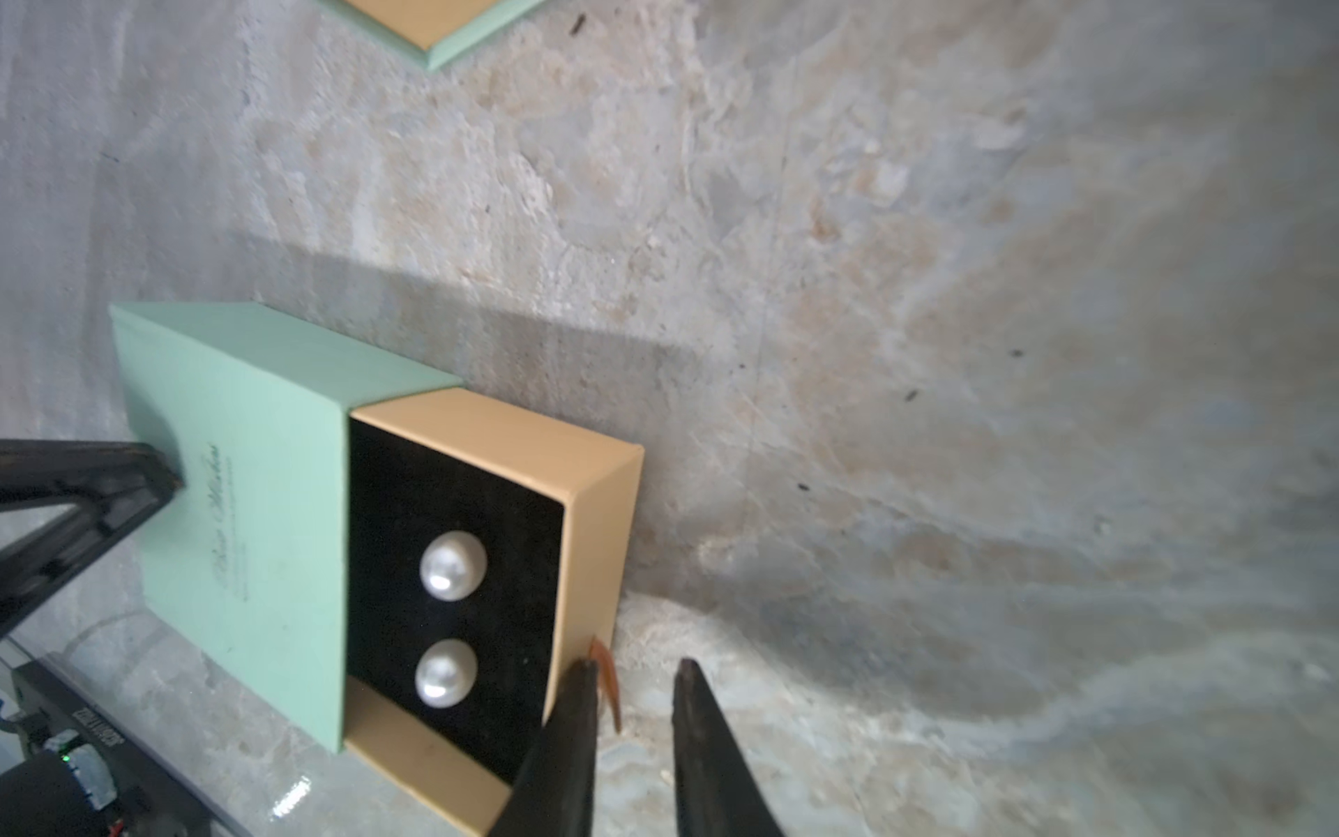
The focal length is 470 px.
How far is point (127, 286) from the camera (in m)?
0.184
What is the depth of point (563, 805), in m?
0.061
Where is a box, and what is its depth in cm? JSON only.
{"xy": [332, 448], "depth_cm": 9.9}
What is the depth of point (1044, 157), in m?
0.074
